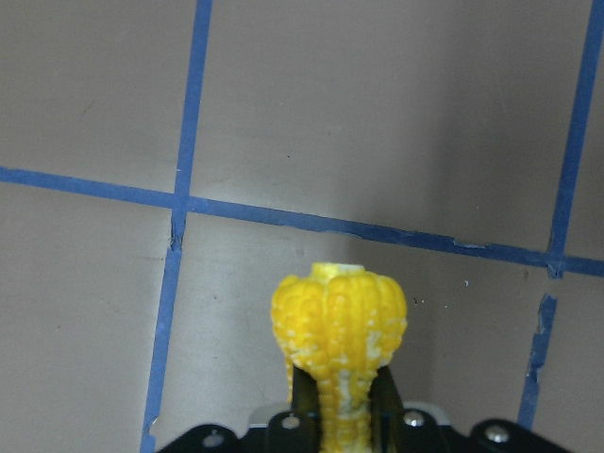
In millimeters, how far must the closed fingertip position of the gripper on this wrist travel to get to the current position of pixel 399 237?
135

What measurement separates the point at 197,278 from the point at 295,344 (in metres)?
0.16

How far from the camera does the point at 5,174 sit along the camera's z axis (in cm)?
29.1

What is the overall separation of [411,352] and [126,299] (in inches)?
7.45

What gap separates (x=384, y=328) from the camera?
0.14 meters

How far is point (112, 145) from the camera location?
285 millimetres

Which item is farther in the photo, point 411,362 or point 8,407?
point 8,407

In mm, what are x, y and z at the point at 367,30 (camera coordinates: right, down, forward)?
(39, -122, 270)

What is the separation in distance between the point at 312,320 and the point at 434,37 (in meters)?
0.21

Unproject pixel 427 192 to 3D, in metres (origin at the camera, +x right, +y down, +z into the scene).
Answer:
(0.077, -0.022, 0.273)

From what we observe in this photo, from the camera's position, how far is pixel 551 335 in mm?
273

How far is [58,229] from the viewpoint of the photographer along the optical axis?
290 millimetres

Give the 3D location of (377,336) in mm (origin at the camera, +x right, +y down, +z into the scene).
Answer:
(24, 36, 144)

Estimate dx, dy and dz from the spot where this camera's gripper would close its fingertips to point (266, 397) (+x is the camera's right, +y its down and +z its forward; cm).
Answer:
(-3.7, 5.4, 12.8)

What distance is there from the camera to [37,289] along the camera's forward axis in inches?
11.57

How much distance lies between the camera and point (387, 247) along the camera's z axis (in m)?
0.28

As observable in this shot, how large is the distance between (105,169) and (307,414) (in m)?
0.23

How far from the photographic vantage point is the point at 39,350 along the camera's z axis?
29.7 centimetres

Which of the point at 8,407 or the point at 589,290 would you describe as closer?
the point at 589,290

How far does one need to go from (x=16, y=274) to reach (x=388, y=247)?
9.78 inches

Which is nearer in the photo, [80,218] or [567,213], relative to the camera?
[567,213]

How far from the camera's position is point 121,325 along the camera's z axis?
0.29m

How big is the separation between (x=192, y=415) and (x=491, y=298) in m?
0.21

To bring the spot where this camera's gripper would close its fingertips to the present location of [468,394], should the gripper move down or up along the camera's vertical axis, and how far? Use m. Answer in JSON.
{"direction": "down", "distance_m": 0.048}

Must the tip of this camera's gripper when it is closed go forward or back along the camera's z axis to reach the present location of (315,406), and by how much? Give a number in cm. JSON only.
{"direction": "back", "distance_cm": 3.3}
